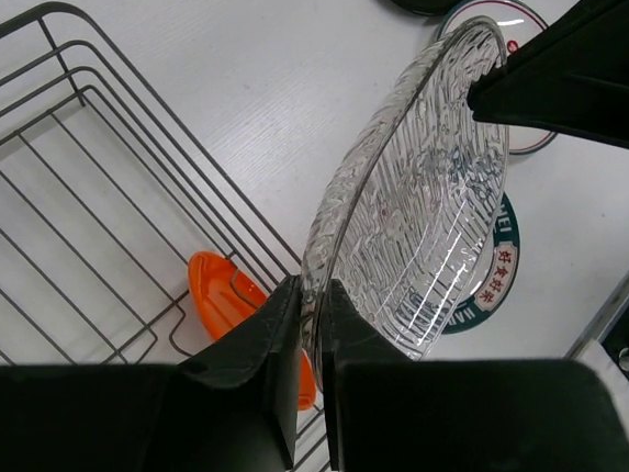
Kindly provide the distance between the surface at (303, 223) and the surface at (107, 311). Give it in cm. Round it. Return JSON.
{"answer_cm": 20}
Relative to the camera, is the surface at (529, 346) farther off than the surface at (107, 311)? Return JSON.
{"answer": true}
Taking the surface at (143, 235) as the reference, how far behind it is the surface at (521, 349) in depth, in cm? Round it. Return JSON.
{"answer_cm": 11}
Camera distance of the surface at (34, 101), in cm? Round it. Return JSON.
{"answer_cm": 38}
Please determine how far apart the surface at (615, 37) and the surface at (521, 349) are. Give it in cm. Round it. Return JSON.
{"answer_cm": 43}
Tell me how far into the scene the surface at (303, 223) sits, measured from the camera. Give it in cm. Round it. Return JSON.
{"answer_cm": 44}
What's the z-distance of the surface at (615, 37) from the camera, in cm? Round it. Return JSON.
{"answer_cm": 16}
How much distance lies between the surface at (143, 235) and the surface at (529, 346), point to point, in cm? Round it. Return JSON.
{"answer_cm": 45}
